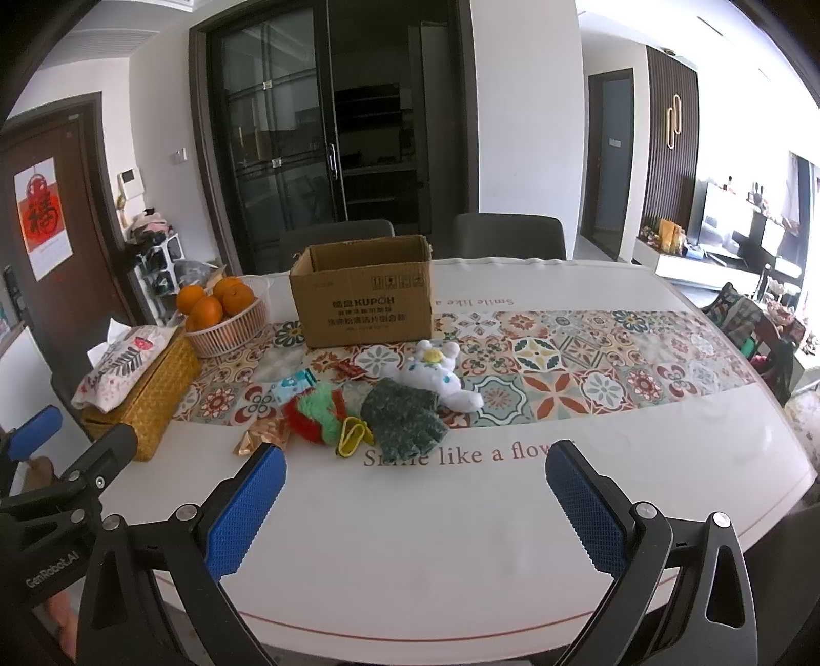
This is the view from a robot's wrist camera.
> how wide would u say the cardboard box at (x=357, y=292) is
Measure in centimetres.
22.6 centimetres
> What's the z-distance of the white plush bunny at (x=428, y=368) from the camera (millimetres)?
419 millimetres
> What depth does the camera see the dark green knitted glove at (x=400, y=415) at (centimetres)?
38.7 centimetres
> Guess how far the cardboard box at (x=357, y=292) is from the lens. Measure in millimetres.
493 millimetres
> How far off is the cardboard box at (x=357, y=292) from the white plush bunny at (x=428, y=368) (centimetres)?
17.7 centimetres
